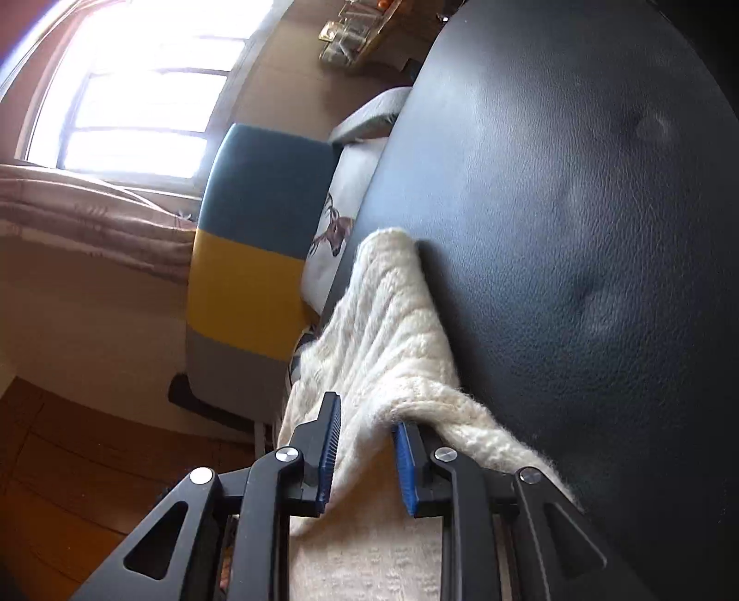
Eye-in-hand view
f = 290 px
[request] I'd like the distance from the camera to the sweater at column 392, row 323.
[reply] 167 millimeters
[request] what is distance of the spot at pixel column 411, row 134 to the camera
[reply] 249 millimeters
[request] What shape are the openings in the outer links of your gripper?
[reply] They are roughly triangular.
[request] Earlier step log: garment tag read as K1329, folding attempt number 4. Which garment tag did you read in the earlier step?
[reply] K1329
[request] is the spot at pixel column 426, row 89 nearer to camera compared to the spot at pixel column 130, row 249
[reply] Yes
[request] If I'm looking through this camera, how far away is the spot at pixel column 215, row 201?
[reply] 759 millimeters
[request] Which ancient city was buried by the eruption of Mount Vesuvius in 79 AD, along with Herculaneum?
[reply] Pompeii was buried by that eruption.
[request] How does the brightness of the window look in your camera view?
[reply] Very bright and overexposed
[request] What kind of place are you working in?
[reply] You are in an indoor room with a window, a curtain and a wooden floor.
